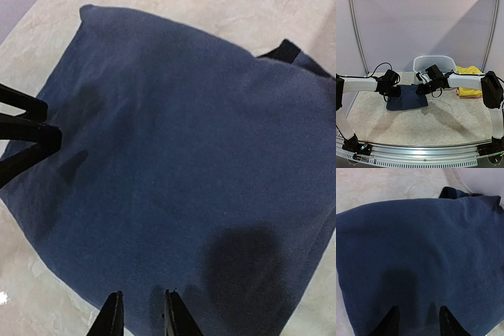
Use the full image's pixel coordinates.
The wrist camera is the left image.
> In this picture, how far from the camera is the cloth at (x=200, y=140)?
16 cm.
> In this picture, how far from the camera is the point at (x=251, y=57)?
16 cm.
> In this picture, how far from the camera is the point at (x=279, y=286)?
13 cm.
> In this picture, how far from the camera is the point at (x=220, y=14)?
23 cm.
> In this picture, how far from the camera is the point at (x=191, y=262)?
14 cm.
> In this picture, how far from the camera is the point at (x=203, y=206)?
15 cm.
